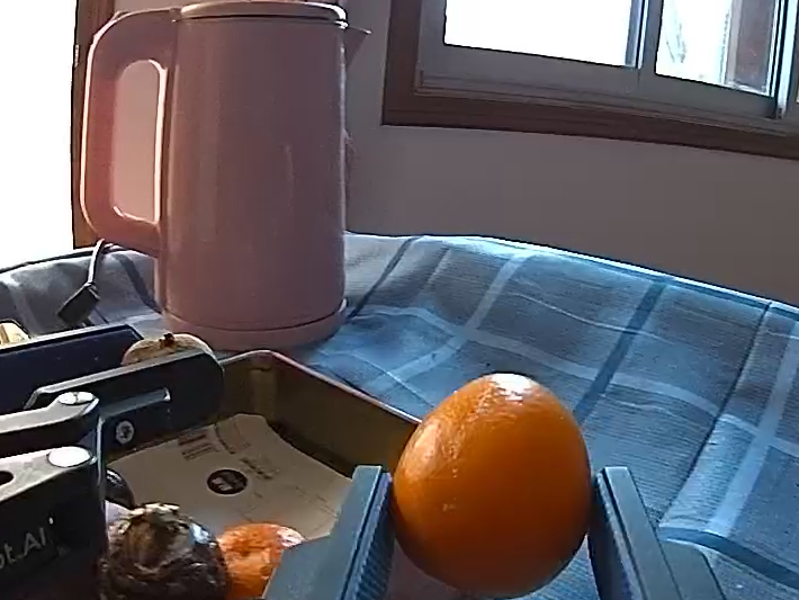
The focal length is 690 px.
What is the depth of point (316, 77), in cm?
41.8
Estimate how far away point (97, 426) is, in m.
0.117
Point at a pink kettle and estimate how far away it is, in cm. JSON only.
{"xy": [250, 179], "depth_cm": 41.9}
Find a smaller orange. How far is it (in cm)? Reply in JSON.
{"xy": [493, 474], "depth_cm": 10.5}
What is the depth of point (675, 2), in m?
1.505
